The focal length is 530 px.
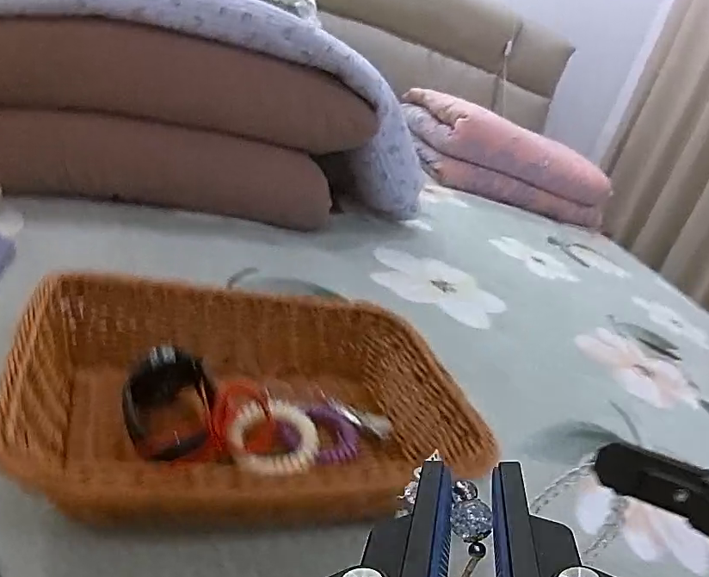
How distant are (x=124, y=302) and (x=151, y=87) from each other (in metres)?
0.344

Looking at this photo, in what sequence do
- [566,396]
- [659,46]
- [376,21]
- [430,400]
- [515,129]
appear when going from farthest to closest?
1. [659,46]
2. [376,21]
3. [515,129]
4. [566,396]
5. [430,400]

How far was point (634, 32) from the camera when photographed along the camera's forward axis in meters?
2.051

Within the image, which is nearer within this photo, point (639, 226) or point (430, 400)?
point (430, 400)

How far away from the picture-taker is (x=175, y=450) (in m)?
0.262

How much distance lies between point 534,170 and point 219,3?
3.474 ft

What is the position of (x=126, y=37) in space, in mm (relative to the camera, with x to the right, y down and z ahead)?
(-282, -293, 538)

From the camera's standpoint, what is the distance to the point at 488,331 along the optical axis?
2.005 ft

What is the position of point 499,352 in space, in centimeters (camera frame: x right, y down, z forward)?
(15.9, 7.0, 56.6)

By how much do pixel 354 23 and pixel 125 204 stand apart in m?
1.267

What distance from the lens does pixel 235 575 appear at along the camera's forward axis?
0.243 meters

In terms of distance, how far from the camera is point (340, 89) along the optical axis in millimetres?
688

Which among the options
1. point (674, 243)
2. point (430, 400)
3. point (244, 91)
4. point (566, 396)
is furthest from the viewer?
point (674, 243)

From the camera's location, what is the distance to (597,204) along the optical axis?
152.0cm

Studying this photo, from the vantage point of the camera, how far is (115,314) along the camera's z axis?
34.6 centimetres

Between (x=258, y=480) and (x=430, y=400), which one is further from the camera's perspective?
(x=430, y=400)

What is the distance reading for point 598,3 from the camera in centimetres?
194.2

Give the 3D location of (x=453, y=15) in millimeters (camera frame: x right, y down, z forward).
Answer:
(301, -970, 1685)

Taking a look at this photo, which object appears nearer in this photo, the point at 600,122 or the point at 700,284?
the point at 700,284

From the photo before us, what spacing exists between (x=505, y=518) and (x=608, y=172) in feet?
8.191

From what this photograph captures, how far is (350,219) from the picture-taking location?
2.731ft

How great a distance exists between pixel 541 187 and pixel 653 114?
41.77 inches

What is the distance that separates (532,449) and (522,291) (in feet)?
1.329
